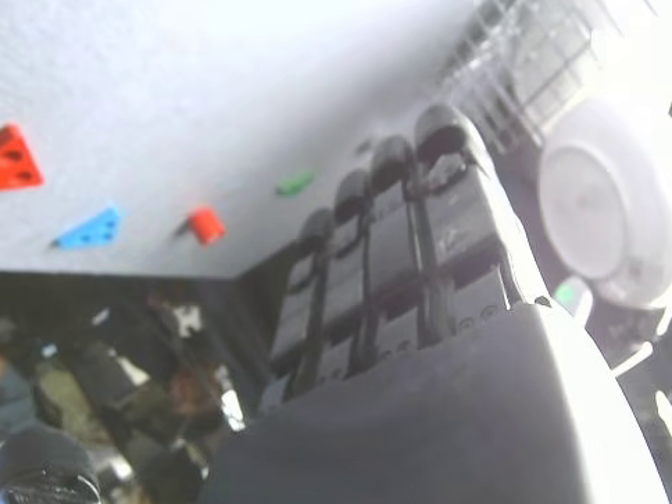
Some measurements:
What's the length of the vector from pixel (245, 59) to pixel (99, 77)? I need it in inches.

3.8 inches

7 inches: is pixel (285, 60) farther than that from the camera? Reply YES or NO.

YES

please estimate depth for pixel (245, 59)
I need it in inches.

12.1 inches

